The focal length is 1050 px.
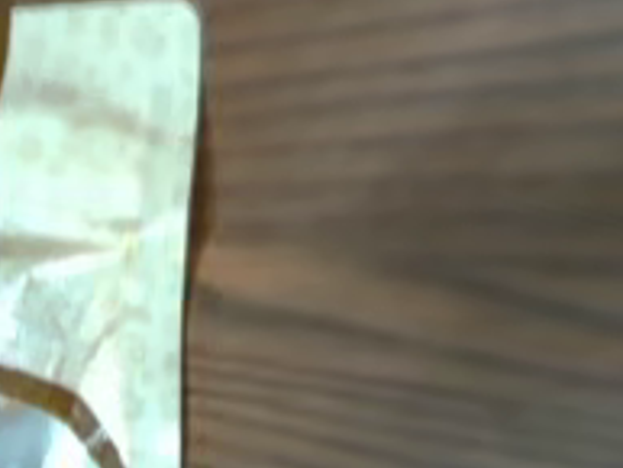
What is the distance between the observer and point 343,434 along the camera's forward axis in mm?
203

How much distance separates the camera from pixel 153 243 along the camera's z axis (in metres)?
0.203

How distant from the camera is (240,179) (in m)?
0.202

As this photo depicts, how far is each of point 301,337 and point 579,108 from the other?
2.65 inches

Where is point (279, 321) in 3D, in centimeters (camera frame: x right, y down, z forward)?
(-0.7, 1.6, 20.4)

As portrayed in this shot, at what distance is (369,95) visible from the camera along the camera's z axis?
0.614ft

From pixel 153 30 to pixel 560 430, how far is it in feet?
0.343

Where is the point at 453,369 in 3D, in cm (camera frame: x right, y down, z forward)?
(2.5, 2.4, 19.0)

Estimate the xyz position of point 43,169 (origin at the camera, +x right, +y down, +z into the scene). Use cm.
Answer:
(-5.4, -1.3, 20.6)

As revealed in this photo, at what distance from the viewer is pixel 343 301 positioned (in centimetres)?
19.7

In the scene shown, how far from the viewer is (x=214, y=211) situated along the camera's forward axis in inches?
8.10

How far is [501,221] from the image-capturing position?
182 millimetres

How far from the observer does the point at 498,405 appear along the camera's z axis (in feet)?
0.618

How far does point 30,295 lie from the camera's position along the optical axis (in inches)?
8.13

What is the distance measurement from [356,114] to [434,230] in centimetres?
2.5
